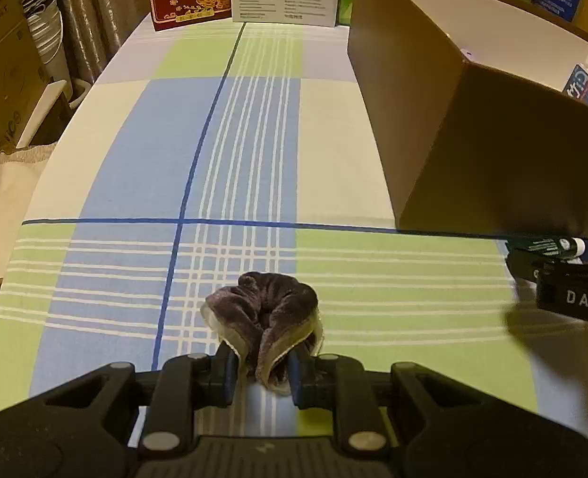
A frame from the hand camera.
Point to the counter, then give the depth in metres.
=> (391,281), 0.20 metres
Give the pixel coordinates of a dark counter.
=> dark counter not found
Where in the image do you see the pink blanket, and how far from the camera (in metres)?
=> can't see any pink blanket
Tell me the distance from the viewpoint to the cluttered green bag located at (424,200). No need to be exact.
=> no cluttered green bag in this image
